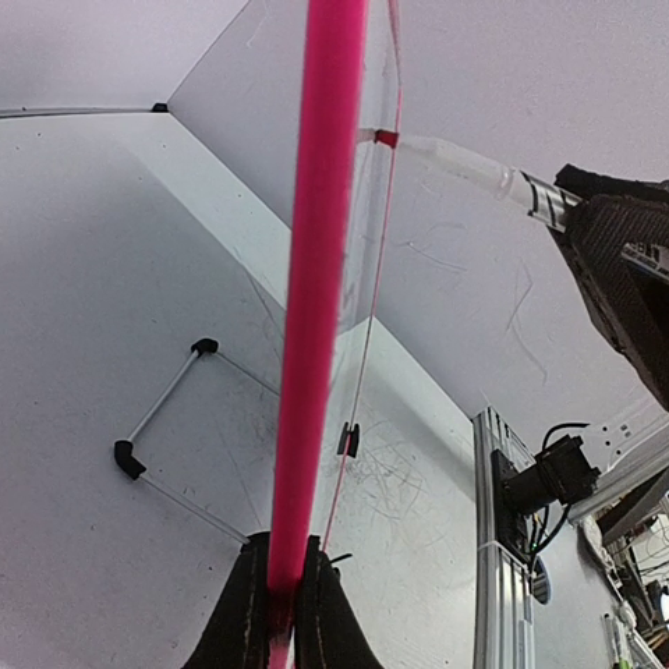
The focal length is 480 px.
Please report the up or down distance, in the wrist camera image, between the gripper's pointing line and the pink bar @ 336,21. 10 cm up
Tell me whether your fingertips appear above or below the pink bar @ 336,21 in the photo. below
